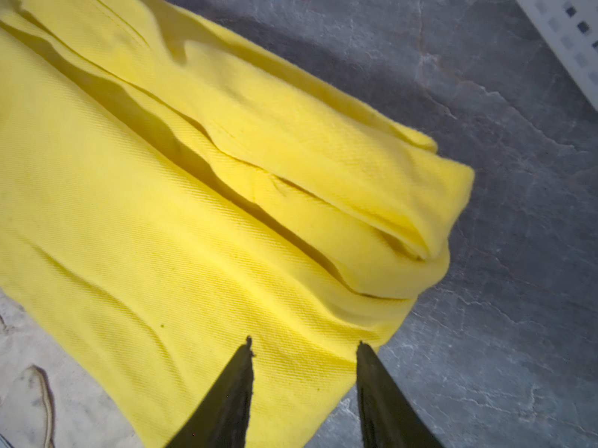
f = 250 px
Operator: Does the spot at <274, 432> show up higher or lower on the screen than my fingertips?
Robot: Lower
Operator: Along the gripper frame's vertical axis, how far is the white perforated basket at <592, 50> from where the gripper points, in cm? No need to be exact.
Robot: Up by 10 centimeters
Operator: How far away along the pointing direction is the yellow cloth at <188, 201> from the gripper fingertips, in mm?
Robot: ~70 millimeters
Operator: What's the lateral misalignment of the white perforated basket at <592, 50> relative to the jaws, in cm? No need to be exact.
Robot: Right by 13 centimeters
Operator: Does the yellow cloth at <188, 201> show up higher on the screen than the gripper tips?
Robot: Yes
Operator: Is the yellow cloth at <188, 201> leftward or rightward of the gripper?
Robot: Left
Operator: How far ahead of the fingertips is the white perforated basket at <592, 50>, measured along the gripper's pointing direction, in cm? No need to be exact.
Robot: ~7 centimeters
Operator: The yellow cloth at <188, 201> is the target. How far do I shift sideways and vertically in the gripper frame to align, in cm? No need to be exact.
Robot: Left by 6 centimeters; up by 3 centimeters
